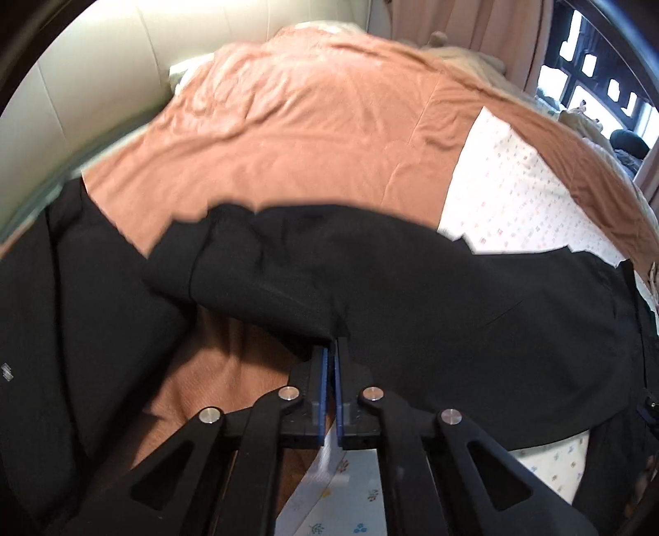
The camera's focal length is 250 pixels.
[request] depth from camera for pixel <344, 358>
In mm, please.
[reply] 99 millimeters.
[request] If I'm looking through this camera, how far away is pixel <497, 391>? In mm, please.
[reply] 112 millimeters.
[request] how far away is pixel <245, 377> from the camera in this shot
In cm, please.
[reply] 12.0 centimeters.
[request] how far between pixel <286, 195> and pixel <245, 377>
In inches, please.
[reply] 6.1 inches.
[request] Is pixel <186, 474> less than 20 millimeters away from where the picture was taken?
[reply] No.
